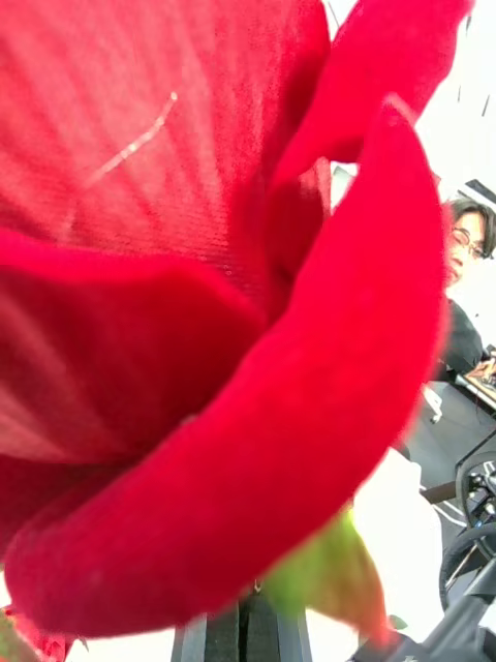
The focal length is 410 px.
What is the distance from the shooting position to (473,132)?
4.777m

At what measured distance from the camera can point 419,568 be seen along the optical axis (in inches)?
27.04

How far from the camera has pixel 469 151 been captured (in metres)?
4.805

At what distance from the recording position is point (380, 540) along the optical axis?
68.6cm

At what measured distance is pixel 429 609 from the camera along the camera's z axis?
0.621 metres
